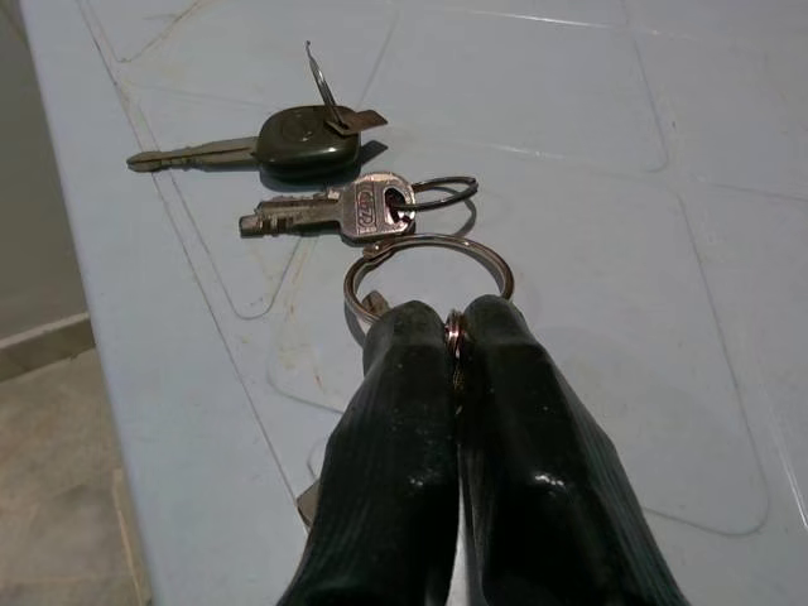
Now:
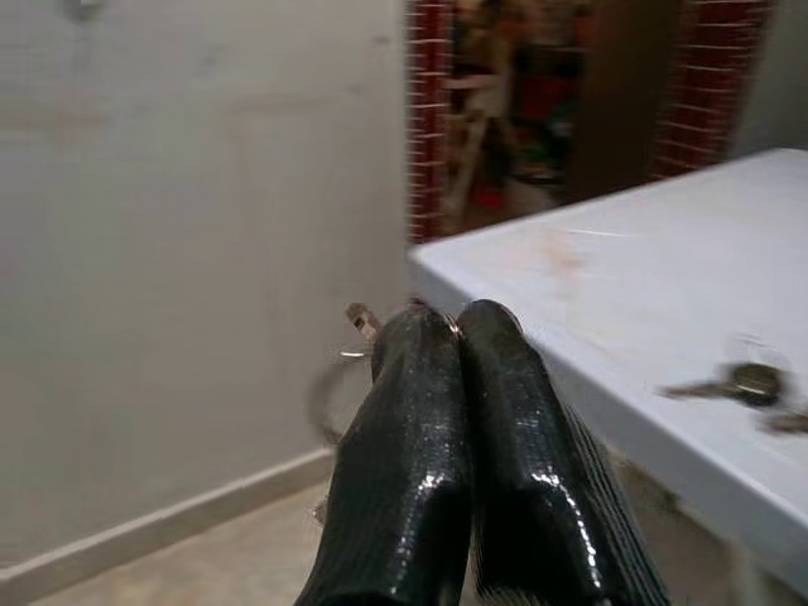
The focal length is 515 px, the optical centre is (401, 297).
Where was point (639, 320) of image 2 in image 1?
[253, 44]
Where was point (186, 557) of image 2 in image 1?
[43, 385]
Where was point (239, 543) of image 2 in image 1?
[100, 371]
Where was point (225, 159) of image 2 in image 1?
out of view
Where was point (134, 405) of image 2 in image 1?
out of view
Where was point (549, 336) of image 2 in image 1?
[56, 70]
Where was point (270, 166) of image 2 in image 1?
out of view
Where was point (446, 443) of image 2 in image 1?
on the gripper
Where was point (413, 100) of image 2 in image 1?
out of view
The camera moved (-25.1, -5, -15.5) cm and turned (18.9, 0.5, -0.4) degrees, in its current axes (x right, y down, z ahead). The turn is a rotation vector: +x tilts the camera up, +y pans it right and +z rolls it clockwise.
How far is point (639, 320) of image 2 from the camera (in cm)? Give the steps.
Match in image 1: (253, 44)
Lens distortion: small
With the camera's turn undone = (253, 44) rotated by (-18.9, -0.5, 0.4) degrees = (264, 230)
Disparity in x = 264 − 639 = -375 px
Pixels from centre = 264 − 401 = -137 px
Depth = (focal length × move right − pixels from centre × move ahead) ÷ disparity = (515 × (-25.1) − (-137) × (-15.5)) ÷ (-375) = (-12926.5 − 2123.5) ÷ (-375) = -15050 ÷ (-375) = 40.1 cm
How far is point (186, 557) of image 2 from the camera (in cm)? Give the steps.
Match in image 1: (43, 385)
Lens distortion: small
With the camera's turn undone = (43, 385) rotated by (-18.9, -0.5, 0.4) degrees = (-9, 576)
Disparity in x = -9 − 186 = -195 px
Pixels from centre = -9 − 401 = -410 px
Depth = (focal length × move right − pixels from centre × move ahead) ÷ disparity = (515 × (-25.1) − (-410) × (-15.5)) ÷ (-195) = (-12926.5 − 6355) ÷ (-195) = -19281.5 ÷ (-195) = 98.9 cm
